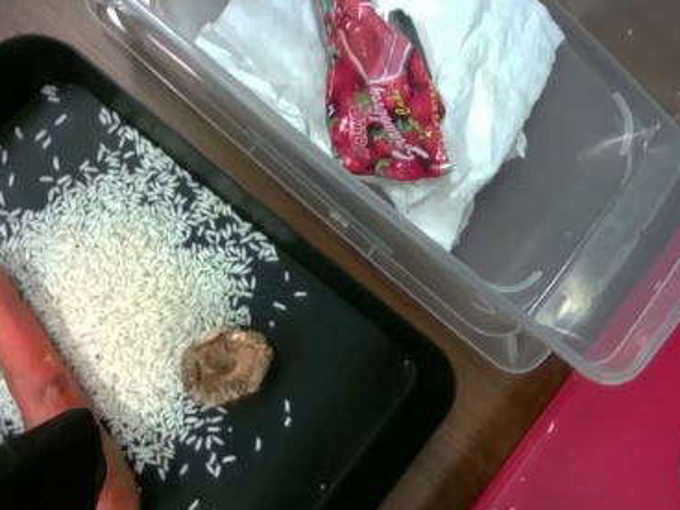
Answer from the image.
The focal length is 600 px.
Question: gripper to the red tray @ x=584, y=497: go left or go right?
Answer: right

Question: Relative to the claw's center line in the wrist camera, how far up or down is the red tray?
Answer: 23.1 cm down

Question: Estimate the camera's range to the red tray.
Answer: around 35.8 cm

